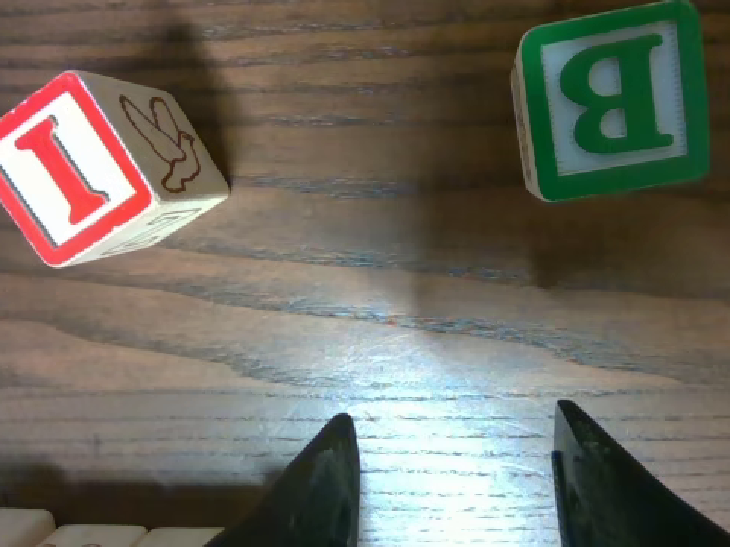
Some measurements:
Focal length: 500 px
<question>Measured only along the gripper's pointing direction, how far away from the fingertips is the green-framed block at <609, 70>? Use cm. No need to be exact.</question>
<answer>2 cm from the fingertips.</answer>
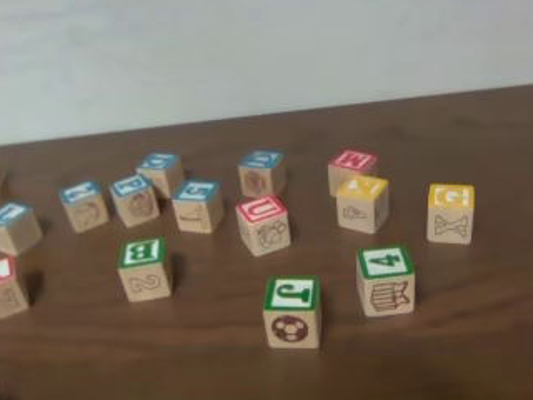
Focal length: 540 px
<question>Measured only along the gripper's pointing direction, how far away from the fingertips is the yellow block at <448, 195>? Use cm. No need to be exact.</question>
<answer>27 cm from the fingertips.</answer>
